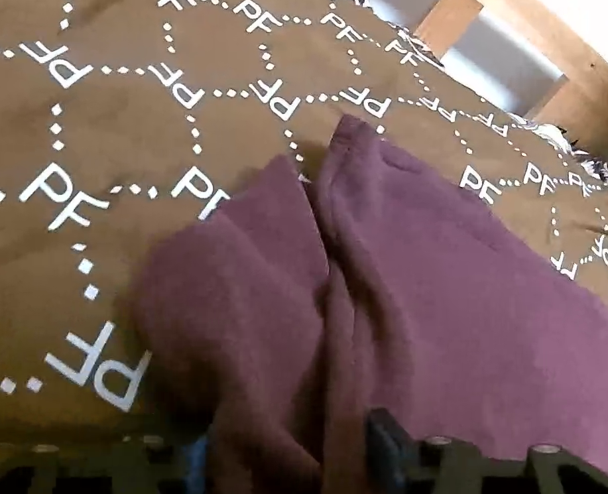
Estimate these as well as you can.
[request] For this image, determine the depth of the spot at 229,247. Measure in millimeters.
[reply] Somewhere near 177mm.
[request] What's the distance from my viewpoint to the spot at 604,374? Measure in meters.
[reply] The spot at 604,374 sits about 0.254m away.
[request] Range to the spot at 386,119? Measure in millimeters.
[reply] It's 333mm away.
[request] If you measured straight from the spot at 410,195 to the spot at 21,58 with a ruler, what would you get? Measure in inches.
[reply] Roughly 8.1in.
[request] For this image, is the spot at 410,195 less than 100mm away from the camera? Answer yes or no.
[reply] No
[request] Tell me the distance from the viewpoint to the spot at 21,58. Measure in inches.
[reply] 7.0in, roughly.
